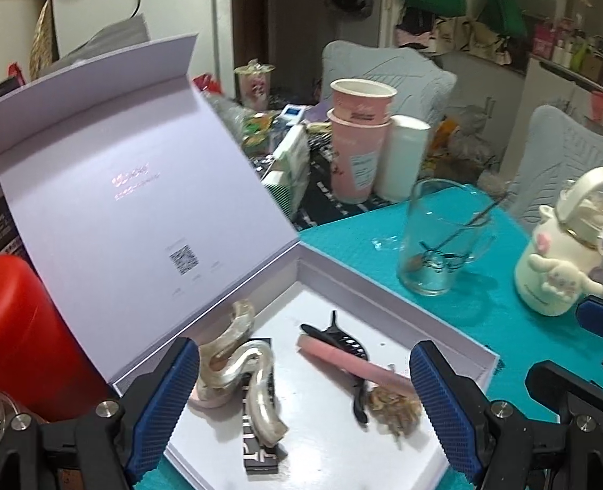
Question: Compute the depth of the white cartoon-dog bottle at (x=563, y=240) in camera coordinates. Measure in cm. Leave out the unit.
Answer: 26.4

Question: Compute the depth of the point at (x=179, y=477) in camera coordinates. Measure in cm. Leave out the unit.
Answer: 19.8

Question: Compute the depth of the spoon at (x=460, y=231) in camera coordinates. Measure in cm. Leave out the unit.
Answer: 27.8

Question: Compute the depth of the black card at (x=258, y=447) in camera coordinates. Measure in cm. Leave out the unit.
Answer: 20.7

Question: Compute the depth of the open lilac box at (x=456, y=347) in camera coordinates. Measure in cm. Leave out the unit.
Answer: 25.2

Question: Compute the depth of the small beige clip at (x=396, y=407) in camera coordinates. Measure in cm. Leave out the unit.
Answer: 23.0

